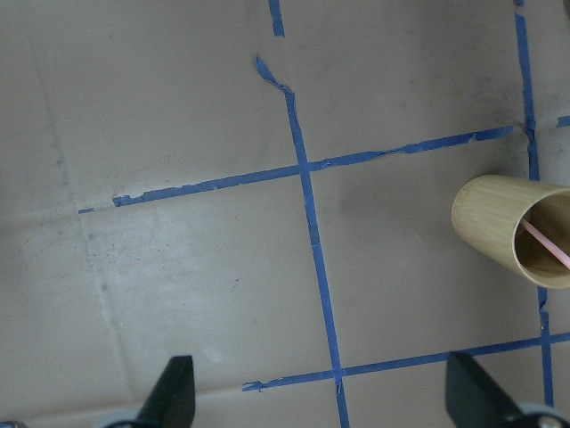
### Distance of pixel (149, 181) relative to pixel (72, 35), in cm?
Approximately 16.5 cm.

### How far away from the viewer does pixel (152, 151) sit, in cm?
Approximately 43.5 cm.

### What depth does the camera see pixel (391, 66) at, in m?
Approximately 0.416 m.

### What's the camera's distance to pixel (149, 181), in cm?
Approximately 44.1 cm.

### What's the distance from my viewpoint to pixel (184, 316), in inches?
Approximately 18.4 in.

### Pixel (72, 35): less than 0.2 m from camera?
No.

